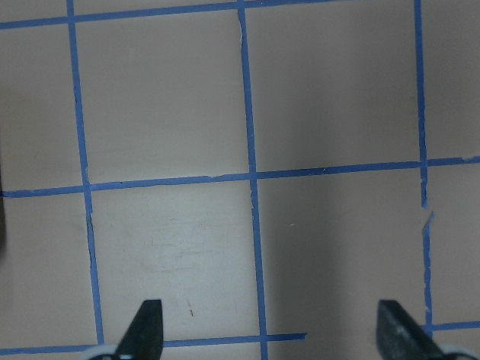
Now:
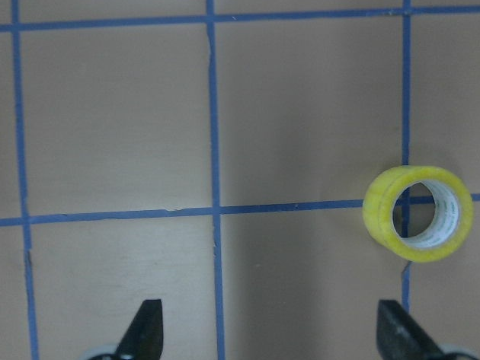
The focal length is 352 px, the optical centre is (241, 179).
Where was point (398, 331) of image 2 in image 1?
on the gripper
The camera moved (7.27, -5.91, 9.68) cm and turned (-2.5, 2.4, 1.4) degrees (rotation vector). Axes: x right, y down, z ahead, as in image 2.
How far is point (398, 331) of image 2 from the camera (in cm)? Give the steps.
In image 1: it moves with the camera, so can't triangulate
Estimated depth: about 12.6 cm
